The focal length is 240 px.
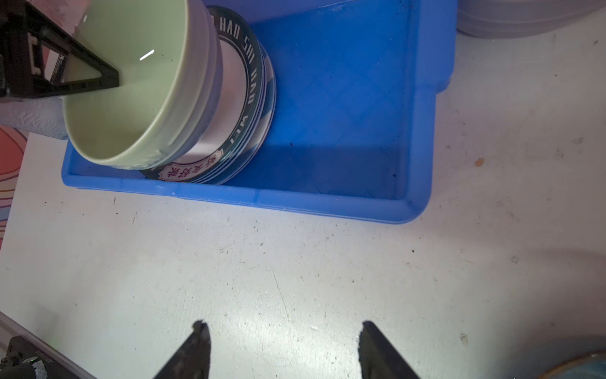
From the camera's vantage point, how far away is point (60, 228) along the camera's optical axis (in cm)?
39.1

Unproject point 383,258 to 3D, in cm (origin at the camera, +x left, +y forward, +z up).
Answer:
(-7.3, 22.8, -6.1)

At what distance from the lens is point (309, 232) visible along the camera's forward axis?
25.3 cm

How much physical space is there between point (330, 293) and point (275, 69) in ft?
0.807

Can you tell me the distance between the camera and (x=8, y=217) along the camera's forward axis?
1.632 ft

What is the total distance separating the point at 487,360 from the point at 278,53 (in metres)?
0.343

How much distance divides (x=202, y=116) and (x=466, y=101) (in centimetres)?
23.0

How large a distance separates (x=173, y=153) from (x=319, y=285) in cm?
17.7

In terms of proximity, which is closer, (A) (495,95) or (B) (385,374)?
(B) (385,374)

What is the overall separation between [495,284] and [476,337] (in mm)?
42

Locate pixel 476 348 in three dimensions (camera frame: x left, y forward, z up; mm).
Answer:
(-135, 197, -118)

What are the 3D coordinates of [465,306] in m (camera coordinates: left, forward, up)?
(-0.131, 0.204, -0.089)

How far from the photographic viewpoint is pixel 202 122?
0.195m

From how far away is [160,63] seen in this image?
0.242 metres

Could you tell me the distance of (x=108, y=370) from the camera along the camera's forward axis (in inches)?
12.09

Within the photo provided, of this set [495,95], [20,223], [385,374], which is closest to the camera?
[385,374]

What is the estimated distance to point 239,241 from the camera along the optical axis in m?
0.277

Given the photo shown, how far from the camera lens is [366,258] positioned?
0.232m

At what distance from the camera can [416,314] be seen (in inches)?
8.36

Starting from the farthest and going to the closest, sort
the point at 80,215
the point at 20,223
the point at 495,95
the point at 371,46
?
1. the point at 20,223
2. the point at 80,215
3. the point at 371,46
4. the point at 495,95

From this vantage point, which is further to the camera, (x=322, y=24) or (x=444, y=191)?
(x=322, y=24)

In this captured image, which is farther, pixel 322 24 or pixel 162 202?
pixel 162 202

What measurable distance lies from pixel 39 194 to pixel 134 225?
0.924ft
